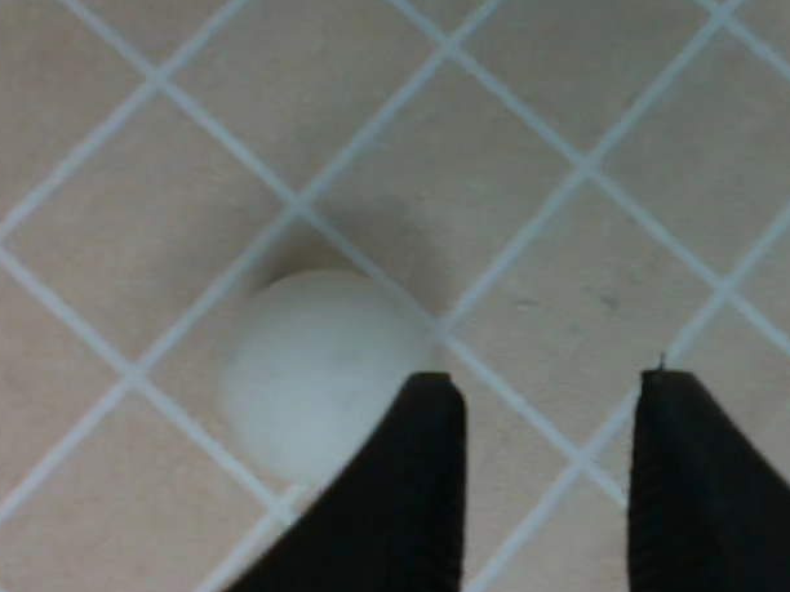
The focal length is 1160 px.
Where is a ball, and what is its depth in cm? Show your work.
Position in the image: (313, 366)
Endpoints: (234, 447), (382, 285)
Apparent size = sqrt((382 - 234)^2 + (447 - 285)^2) = 219 px
Real size: about 3.9 cm
Depth = focal length * real size / apparent size = 1160 * 3.9 / 219 = 20.7 cm
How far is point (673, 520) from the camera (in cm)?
8.9
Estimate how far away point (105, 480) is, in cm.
23.0
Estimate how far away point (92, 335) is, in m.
0.235
